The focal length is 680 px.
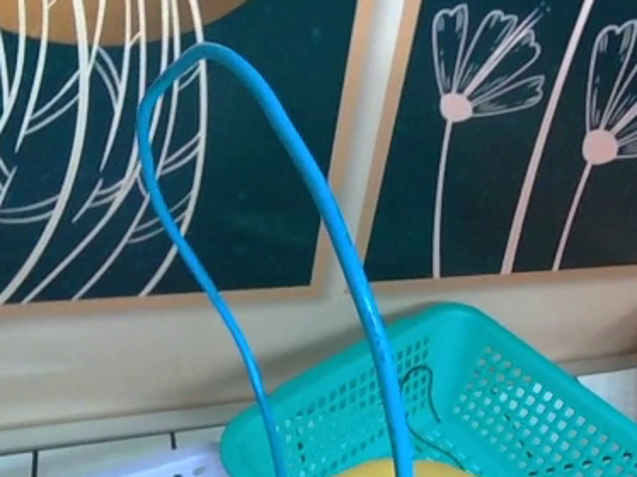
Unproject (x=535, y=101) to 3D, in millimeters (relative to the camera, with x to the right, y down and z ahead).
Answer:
(168, -106, 508)

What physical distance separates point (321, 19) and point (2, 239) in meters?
0.256

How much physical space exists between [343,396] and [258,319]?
0.342 ft

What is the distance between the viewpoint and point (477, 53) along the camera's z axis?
1.547 feet

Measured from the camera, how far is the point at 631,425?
1.591 feet

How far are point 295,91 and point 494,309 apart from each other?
1.014 feet

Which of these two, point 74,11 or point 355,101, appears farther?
point 355,101

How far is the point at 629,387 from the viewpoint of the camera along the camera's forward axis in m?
0.668

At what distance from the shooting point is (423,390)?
0.586 meters

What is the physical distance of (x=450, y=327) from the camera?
567 mm

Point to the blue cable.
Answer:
(372,322)

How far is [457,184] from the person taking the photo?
537mm

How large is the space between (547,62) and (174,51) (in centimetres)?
26.6

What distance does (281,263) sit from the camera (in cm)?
54.1

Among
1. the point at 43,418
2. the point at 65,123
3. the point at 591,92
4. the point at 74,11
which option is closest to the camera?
the point at 74,11

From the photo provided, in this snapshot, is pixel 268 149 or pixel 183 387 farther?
pixel 183 387

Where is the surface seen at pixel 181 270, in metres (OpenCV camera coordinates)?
(-0.102, 0.024, 0.520)

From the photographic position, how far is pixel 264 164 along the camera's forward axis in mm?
485
